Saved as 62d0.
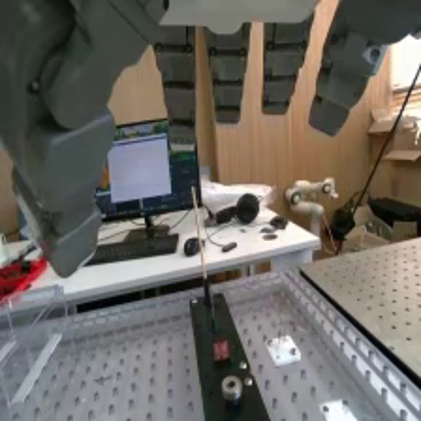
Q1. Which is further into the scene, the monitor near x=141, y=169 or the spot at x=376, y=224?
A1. the spot at x=376, y=224

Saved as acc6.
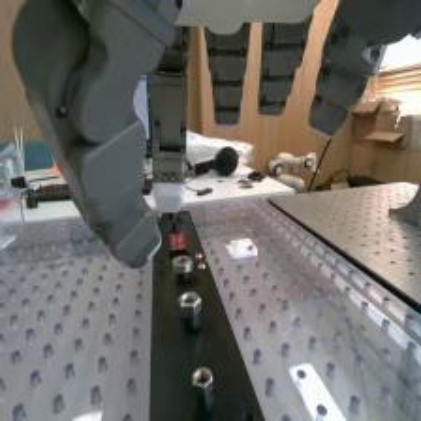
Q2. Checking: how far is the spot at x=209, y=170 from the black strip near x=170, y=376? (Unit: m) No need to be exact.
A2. 1.09 m

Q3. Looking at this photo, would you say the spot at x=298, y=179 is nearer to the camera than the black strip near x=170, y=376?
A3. no

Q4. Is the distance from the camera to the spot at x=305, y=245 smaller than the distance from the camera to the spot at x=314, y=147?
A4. yes

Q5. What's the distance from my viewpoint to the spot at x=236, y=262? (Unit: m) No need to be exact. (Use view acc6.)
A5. 0.34 m

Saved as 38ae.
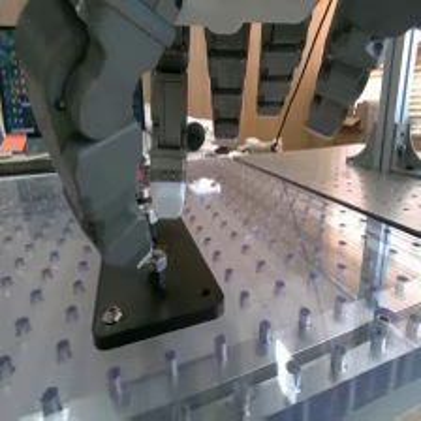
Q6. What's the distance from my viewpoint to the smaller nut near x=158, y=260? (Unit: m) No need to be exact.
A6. 0.15 m

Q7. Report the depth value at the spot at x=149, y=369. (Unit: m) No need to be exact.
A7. 0.11 m

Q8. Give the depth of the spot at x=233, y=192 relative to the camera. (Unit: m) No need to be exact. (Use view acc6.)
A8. 0.92 m

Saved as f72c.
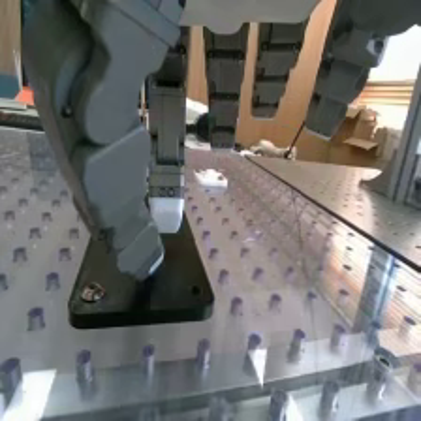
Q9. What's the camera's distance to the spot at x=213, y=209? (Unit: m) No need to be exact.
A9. 0.26 m

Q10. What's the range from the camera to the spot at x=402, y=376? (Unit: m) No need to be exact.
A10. 0.12 m

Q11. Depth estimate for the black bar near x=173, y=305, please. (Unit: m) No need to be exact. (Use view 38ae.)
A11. 0.14 m

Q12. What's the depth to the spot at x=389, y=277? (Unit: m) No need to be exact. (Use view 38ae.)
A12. 0.16 m

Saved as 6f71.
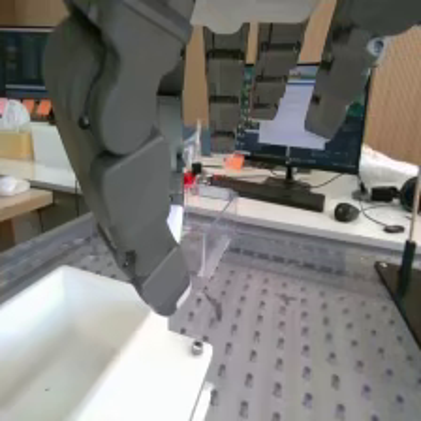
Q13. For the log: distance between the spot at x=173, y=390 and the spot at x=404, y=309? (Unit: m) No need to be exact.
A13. 0.29 m

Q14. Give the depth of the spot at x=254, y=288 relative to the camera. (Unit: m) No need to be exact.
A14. 0.34 m

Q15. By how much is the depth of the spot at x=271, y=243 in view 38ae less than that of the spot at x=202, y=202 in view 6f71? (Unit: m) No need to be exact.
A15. 0.26 m

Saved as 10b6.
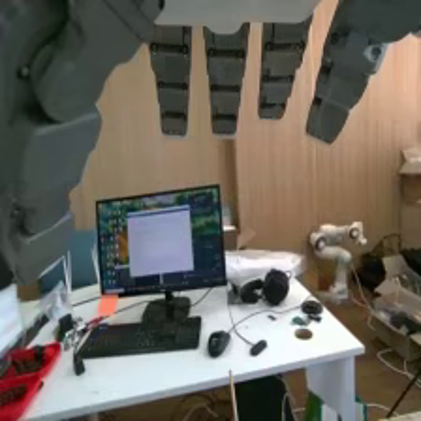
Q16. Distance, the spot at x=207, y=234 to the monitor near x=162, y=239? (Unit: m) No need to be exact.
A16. 0.19 m

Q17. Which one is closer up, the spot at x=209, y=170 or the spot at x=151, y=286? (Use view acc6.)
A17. the spot at x=151, y=286

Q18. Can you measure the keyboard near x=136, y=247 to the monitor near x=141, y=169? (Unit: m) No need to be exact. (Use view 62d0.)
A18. 0.27 m

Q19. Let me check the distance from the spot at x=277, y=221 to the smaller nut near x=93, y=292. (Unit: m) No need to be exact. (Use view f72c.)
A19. 0.18 m

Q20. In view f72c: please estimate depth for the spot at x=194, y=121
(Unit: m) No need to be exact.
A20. 1.22 m

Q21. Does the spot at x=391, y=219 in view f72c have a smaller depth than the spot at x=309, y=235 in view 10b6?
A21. yes

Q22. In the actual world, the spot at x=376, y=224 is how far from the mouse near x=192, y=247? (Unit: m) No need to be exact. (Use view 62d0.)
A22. 2.16 m

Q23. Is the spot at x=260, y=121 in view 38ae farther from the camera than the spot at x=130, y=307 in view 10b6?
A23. yes

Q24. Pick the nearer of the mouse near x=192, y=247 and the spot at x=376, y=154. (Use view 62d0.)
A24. the mouse near x=192, y=247

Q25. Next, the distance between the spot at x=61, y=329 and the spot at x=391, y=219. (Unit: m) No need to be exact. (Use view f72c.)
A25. 0.36 m

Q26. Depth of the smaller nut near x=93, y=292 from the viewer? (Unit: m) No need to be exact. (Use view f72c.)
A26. 0.12 m

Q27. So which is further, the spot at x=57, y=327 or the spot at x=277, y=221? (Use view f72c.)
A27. the spot at x=277, y=221

